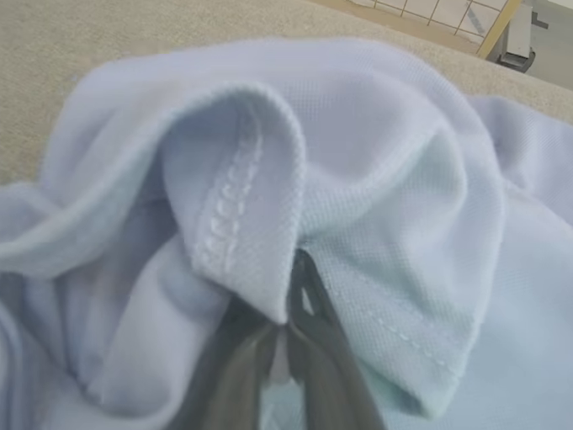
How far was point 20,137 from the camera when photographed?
0.608 feet

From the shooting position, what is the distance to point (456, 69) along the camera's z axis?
25.4cm

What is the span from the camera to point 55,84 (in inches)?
8.07

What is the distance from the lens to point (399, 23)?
74.6 cm

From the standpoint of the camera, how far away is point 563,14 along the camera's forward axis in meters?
0.804

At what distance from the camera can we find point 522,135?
0.173 m

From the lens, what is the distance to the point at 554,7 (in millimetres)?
801

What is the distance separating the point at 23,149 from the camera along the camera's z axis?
0.183 meters

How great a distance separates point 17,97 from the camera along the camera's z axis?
0.198m
